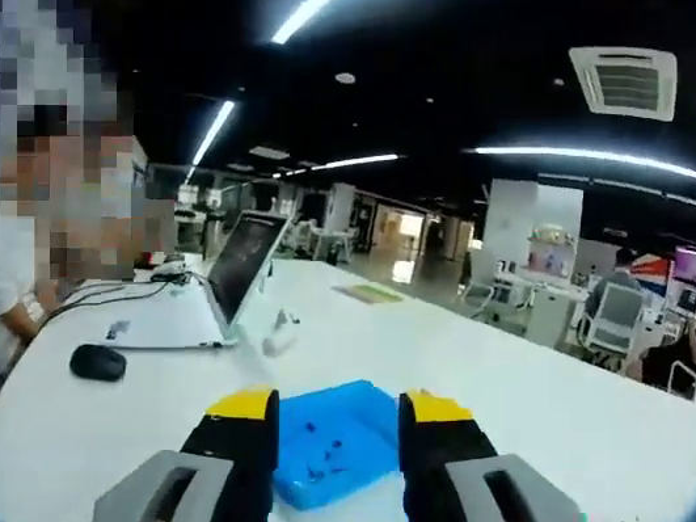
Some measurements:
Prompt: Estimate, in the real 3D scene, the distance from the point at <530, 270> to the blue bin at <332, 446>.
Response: 381.2 centimetres

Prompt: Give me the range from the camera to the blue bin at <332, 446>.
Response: 25.7 centimetres

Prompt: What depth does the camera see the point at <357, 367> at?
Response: 47.3 centimetres

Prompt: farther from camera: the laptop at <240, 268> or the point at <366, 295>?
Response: the point at <366, 295>

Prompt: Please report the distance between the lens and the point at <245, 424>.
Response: 7.0 centimetres

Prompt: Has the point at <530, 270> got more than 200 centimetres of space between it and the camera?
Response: yes

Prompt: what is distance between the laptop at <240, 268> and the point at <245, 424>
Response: 49.2 centimetres

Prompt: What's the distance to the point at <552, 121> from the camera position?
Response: 209.7 centimetres

